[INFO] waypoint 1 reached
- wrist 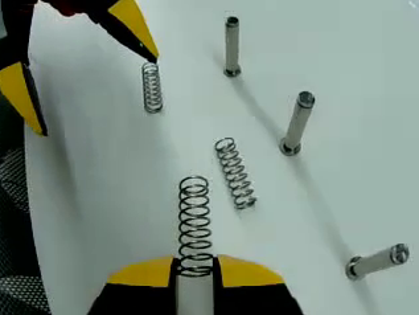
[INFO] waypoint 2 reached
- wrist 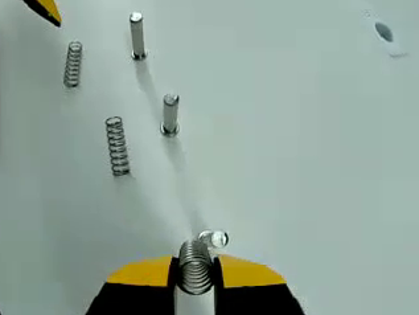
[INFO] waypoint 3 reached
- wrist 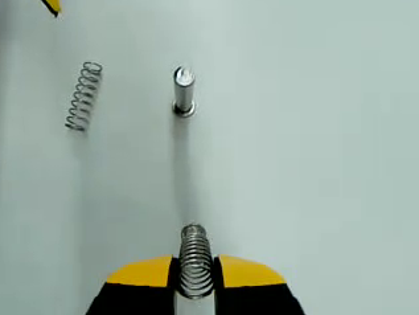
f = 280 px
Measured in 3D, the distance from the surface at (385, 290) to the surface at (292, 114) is 18cm.
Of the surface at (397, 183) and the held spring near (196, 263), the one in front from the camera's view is the held spring near (196, 263).
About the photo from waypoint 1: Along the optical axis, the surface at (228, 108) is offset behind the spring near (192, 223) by 4cm.
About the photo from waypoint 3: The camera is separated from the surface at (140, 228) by 18cm.
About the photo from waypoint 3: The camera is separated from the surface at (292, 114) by 21cm.
